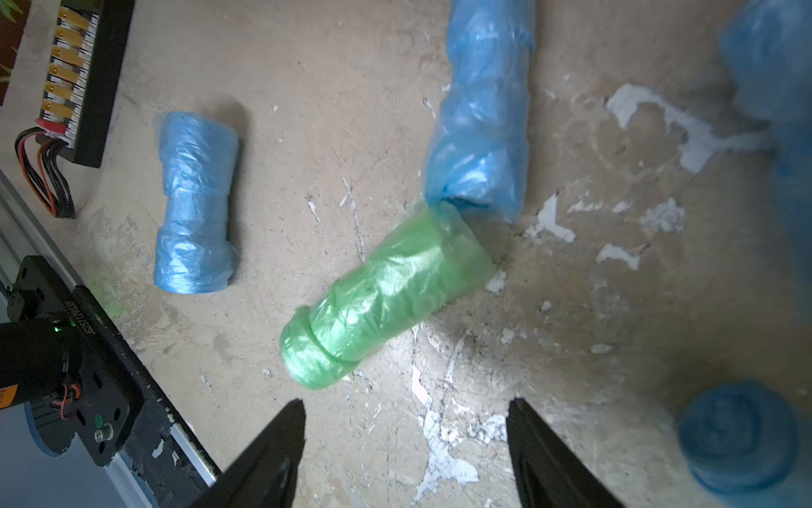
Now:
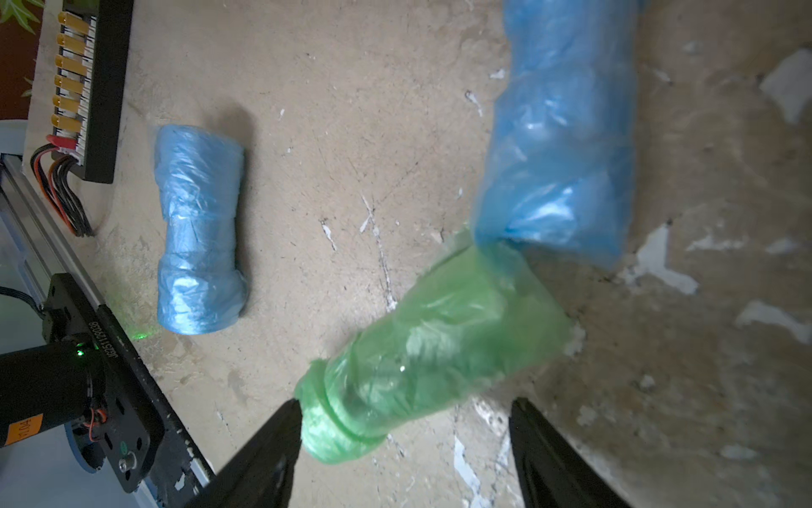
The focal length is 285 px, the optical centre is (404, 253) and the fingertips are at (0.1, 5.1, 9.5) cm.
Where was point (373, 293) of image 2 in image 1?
[350, 256]
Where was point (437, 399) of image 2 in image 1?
[398, 318]
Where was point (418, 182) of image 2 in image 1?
[387, 166]
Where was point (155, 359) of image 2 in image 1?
[137, 333]
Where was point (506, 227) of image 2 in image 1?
[445, 188]
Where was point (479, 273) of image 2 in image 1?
[427, 220]
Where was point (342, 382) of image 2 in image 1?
[324, 315]
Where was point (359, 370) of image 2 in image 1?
[338, 303]
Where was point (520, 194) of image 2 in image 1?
[452, 163]
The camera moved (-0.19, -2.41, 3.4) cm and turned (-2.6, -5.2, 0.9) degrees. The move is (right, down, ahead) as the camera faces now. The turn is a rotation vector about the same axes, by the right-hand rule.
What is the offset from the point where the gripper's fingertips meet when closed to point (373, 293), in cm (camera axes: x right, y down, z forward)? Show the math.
Same point in image 1: (350, 256)
Lens distortion: small
Without the rotation = (350, 256) rotated by (2.6, 5.2, -0.9) degrees = (376, 244)
Shift in y = 244 - 293 = -49 px
Pixels from centre = 244 - 253 = -9 px
Depth = (focal length · move down - pixels from centre · move ahead) / shift = (285 · (-2.41) - (-9) · 3.4) / (-49) = (-686.85 - (-30.6)) / (-49) = -656.25 / (-49) = 13.4 cm
Right of the camera = (x - centre x) · depth / focal length = (373 - 404) · 13.4 / 285 = -1.5 cm
Down from the camera = (y - centre y) · depth / focal length = (293 - 253) · 13.4 / 285 = 1.9 cm
From the fingertips = (right, down, depth) - fingertips = (-1.5, 1.9, 13.4) - (0.1, 5.1, 9.5) = (-1.6, -3.2, 3.9) cm
Between the fingers? no
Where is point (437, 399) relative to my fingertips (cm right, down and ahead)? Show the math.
Same point in image 1: (398, 318)
Lens distortion: small
Without the rotation = (398, 318) rotated by (2.6, 5.2, -0.9) degrees = (425, 305)
Shift in y = 305 - 399 = -94 px
Pixels from centre = 305 - 253 = 52 px
Depth = (focal length · move down - pixels from centre · move ahead) / shift = (285 · (-2.41) - 52 · 3.4) / (-94) = (-686.85 - 176.8) / (-94) = -863.65 / (-94) = 9.2 cm
Right of the camera ≈ 1.1 cm
Down from the camera ≈ 4.4 cm
From the fingertips = (right, down, depth) - fingertips = (1.1, 4.4, 9.2) - (0.1, 5.1, 9.5) = (1.0, -0.7, -0.3) cm
Between the fingers? yes
